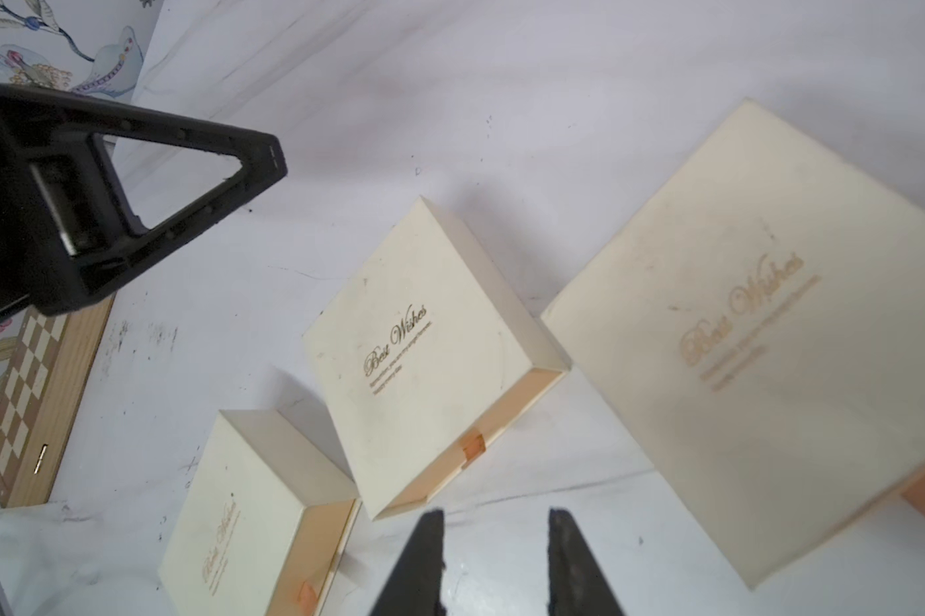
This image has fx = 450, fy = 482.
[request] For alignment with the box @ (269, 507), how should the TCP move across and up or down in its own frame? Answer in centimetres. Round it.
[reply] Left 11 centimetres; down 9 centimetres.
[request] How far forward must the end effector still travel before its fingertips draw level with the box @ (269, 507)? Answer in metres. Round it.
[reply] About 0.08 metres.
